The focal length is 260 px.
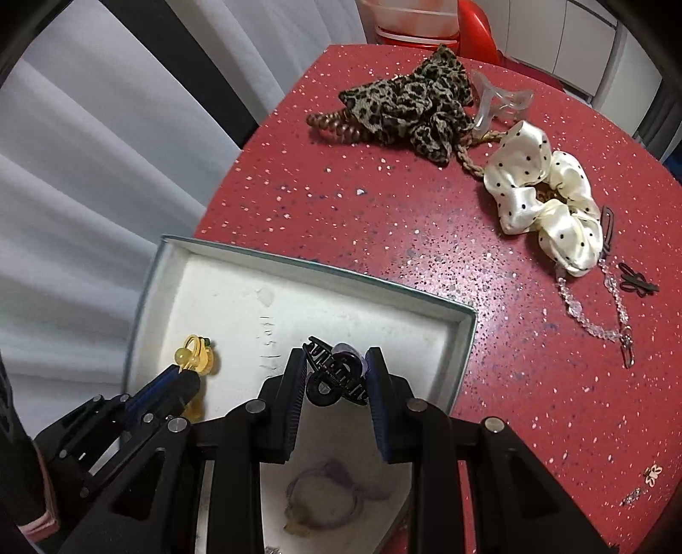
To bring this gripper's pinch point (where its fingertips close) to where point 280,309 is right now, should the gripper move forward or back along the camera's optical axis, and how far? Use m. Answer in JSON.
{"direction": "forward", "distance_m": 0.028}

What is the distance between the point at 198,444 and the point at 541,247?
18.7 cm

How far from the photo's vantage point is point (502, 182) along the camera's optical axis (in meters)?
0.116

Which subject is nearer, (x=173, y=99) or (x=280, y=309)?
(x=280, y=309)

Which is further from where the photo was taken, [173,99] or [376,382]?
[173,99]

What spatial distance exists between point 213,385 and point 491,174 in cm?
22.3

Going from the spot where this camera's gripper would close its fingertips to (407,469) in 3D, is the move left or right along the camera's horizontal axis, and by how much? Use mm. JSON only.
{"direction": "right", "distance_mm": 40}

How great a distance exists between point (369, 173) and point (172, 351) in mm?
201

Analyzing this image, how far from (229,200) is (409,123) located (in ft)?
0.497

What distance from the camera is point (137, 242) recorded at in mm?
265

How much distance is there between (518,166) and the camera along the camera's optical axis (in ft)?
0.340

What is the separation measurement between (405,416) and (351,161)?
0.551 ft

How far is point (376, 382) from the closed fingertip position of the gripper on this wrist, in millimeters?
41

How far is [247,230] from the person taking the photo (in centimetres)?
18.4

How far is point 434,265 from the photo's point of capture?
0.143 meters

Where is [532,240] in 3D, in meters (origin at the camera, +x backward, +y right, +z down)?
(-0.128, 0.125, -0.031)

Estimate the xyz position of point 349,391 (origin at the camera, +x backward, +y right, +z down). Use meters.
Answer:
(-0.106, 0.007, 0.043)

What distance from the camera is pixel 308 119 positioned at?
176mm

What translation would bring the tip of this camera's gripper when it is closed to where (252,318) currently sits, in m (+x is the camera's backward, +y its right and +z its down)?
(-0.032, -0.053, -0.019)

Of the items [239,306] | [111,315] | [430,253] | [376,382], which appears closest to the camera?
[376,382]

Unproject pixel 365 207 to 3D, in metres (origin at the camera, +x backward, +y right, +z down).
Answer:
(-0.163, 0.020, -0.053)

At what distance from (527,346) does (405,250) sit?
0.093 m

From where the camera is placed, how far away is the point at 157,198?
0.282 meters

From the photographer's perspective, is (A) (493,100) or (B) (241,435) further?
(A) (493,100)

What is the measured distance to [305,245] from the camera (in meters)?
0.168

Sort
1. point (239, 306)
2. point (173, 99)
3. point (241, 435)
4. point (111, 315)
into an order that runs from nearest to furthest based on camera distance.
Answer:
point (241, 435) < point (239, 306) < point (173, 99) < point (111, 315)

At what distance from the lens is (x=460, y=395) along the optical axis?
12.2 centimetres
